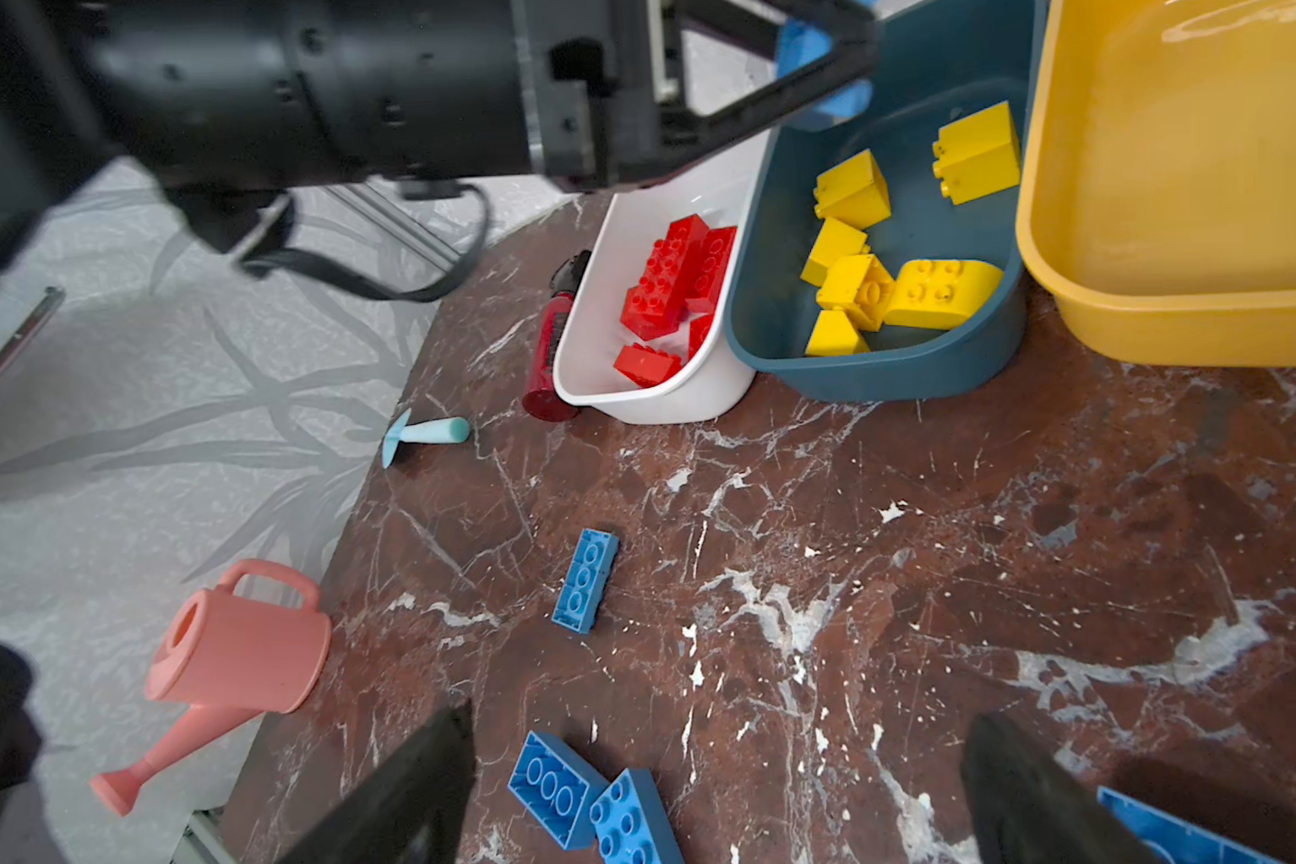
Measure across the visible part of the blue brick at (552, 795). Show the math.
Actual size: about 4.5 cm
Edges: (533, 815), (586, 762)
Apparent size = sqrt((586 - 533)^2 + (815 - 762)^2) = 75 px
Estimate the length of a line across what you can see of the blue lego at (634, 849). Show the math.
Actual size: about 3.8 cm
Edges: (603, 861), (673, 835)
Apparent size = sqrt((673 - 603)^2 + (861 - 835)^2) = 75 px
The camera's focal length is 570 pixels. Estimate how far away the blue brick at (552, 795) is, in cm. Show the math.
Distance = focal length * actual size / apparent size = 570 * 4.5 / 75 = 34.2 cm
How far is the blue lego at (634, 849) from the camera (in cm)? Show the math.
Distance = focal length * actual size / apparent size = 570 * 3.8 / 75 = 28.9 cm
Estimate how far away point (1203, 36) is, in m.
0.30
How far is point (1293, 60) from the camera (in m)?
0.27
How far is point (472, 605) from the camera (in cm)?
48.9
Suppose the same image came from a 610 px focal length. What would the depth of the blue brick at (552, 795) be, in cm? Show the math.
Distance = focal length * actual size / apparent size = 610 * 4.5 / 75 = 36.6 cm
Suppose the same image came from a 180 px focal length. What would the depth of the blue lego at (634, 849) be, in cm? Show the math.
Distance = focal length * actual size / apparent size = 180 * 3.8 / 75 = 9.1 cm
